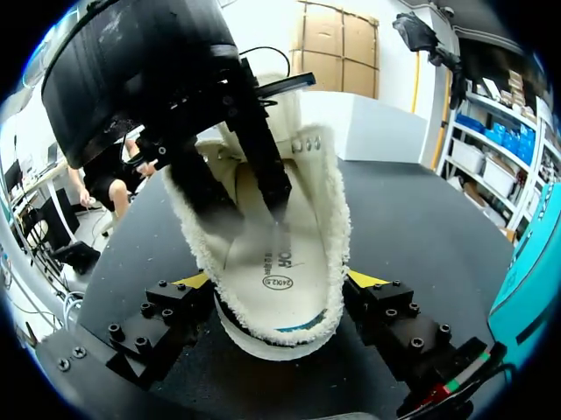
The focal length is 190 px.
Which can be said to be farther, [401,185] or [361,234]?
[401,185]

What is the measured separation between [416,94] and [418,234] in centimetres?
141.1

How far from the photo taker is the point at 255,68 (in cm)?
111.9

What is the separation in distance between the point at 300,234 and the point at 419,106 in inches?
59.71

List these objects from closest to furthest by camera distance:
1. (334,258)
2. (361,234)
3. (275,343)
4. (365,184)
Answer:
(275,343)
(334,258)
(361,234)
(365,184)

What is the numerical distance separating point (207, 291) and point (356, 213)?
182mm

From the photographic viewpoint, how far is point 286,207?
0.459 feet

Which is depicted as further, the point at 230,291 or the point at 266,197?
the point at 266,197

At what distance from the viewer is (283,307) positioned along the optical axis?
8.8 centimetres

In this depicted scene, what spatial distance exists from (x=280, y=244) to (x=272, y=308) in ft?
0.154

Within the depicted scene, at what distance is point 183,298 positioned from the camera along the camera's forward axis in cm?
6.6

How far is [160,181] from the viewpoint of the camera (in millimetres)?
259

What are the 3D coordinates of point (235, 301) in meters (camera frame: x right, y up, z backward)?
(-0.024, -0.047, -0.083)

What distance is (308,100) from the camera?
46.3cm

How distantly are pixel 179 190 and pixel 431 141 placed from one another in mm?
2368

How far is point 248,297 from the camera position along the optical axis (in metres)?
0.093

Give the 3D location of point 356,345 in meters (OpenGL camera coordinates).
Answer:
(0.048, -0.089, -0.088)

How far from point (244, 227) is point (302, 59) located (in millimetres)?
1463

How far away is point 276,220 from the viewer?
140 millimetres

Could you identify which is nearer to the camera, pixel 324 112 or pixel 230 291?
pixel 230 291

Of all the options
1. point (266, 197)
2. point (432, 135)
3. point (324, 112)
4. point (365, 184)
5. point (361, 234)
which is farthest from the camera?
point (432, 135)

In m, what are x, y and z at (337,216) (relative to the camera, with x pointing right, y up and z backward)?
(0.030, -0.005, -0.098)

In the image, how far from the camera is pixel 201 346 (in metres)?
0.084
